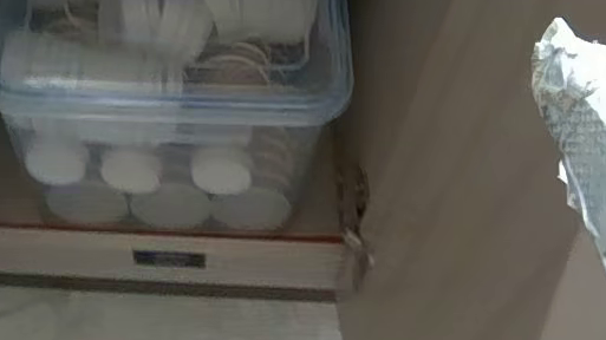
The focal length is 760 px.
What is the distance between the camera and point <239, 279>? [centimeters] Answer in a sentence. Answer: The depth of point <239, 279> is 78.5cm.
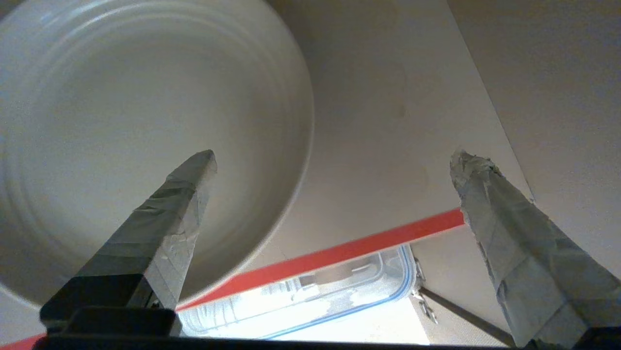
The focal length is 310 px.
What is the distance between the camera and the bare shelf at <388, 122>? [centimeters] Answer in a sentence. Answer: The depth of the bare shelf at <388, 122> is 19.8cm.
